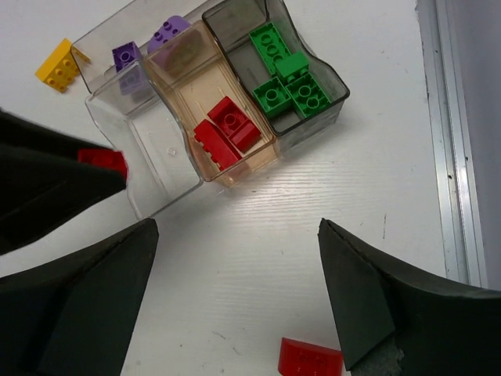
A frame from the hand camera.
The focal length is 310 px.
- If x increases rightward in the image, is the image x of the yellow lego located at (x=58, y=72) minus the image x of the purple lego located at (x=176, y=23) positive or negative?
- Negative.
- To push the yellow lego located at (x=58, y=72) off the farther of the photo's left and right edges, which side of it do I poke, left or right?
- Left.
